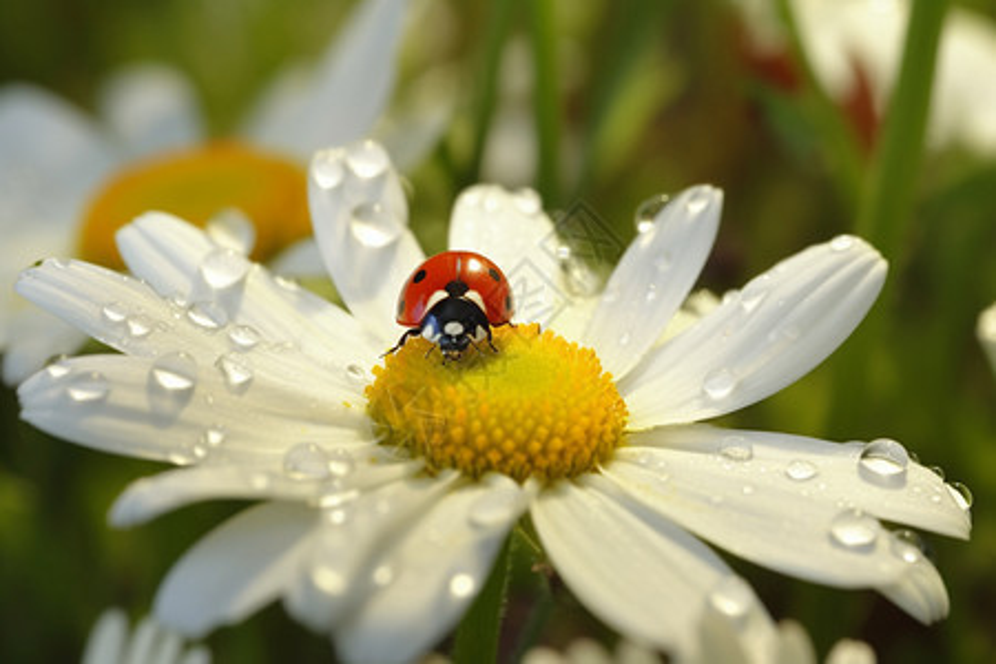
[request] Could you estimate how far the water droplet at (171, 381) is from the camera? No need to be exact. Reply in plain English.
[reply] Looks like 10cm.
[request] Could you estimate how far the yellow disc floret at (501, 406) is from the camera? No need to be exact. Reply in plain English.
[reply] Looks like 11cm.
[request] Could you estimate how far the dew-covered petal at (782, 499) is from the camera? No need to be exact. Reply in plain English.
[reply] Looks like 10cm.
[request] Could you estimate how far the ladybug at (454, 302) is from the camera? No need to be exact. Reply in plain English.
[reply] Looks like 11cm.
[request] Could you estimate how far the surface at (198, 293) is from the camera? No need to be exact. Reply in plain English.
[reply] Looks like 12cm.
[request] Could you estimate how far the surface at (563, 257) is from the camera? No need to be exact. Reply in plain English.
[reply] Looks like 12cm.
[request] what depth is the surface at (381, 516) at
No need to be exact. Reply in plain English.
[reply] Its depth is about 9cm.
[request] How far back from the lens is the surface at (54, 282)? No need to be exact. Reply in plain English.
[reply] About 11cm.
